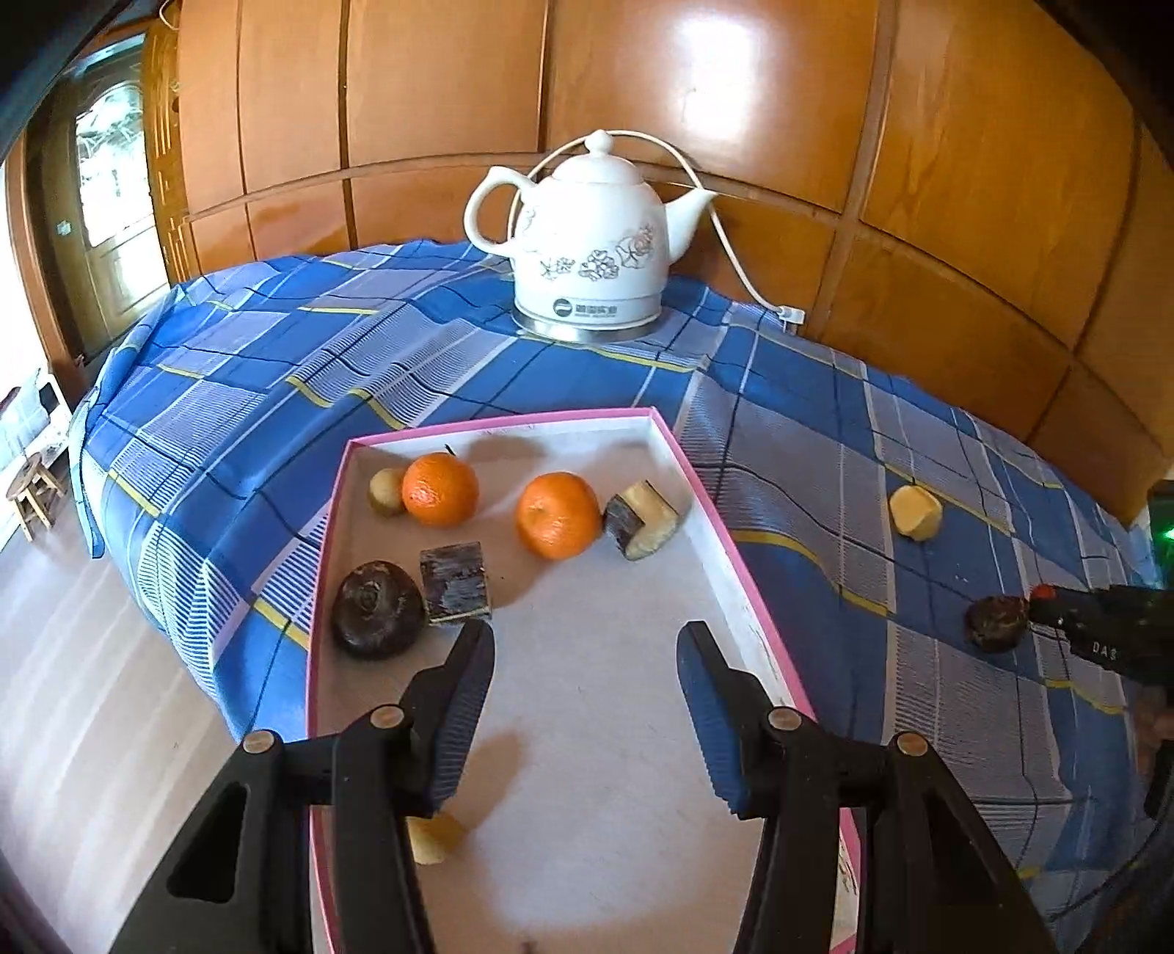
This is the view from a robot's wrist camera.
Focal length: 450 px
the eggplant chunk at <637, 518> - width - 3 centimetres.
